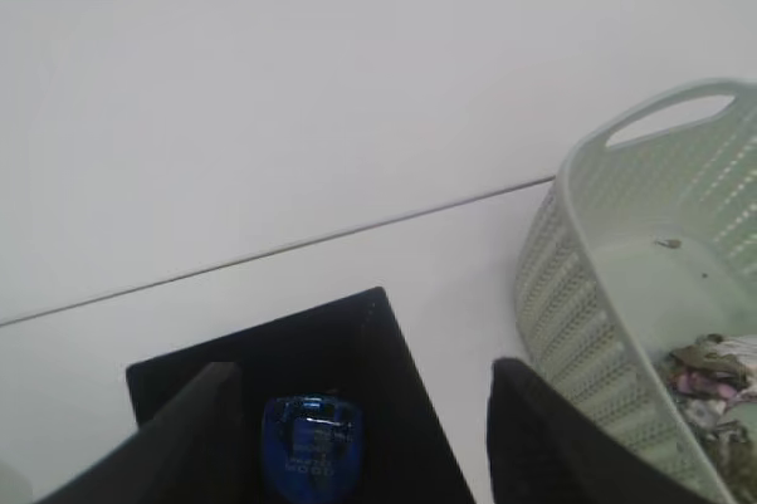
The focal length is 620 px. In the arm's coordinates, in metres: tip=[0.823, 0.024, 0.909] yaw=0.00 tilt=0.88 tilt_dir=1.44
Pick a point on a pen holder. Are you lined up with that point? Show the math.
Pen holder: at (419, 463)
Where the gripper would land if it went straight down: (304, 495)
Error right in the image ≈ 0.022 m
Error up in the image ≈ -0.003 m
Image right, in the arm's axes = (cos(yaw), sin(yaw)) = (cos(0.00), sin(0.00)) = (1.000, 0.000)
Image up, in the arm's axes = (-sin(yaw), cos(yaw)) = (0.000, 1.000)
Move = error right × image right + error up × image up = 0.022 × (1.000, 0.000) + (-0.003) × (0.000, 1.000) = (0.022, -0.003) m
Goal = tip + move = (0.823, 0.024) + (0.022, -0.003) = (0.845, 0.021) m
Distance to move = √(0.022² + (-0.003)²) = 0.022 m
Lined up (within 0.02 m)? 0.022 ≥ 0.02, so no
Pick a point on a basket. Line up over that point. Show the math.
Basket: at (605, 287)
Where the gripper would land if it went straight down: (304, 495)
Error right in the image ≈ 0.087 m
Error up in the image ≈ 0.054 m
Image right, in the arm's axes = (cos(yaw), sin(yaw)) = (cos(0.00), sin(0.00)) = (1.000, 0.000)
Image up, in the arm's axes = (-sin(yaw), cos(yaw)) = (0.000, 1.000)
Move = error right × image right + error up × image up = 0.087 × (1.000, 0.000) + 0.054 × (0.000, 1.000) = (0.087, 0.054) m
Goal = tip + move = (0.823, 0.024) + (0.087, 0.054) = (0.910, 0.078) m
Distance to move = √(0.087² + 0.054²) = 0.102 m
Lined up before moving (within 0.02 m)? 0.102 ≥ 0.02, so no
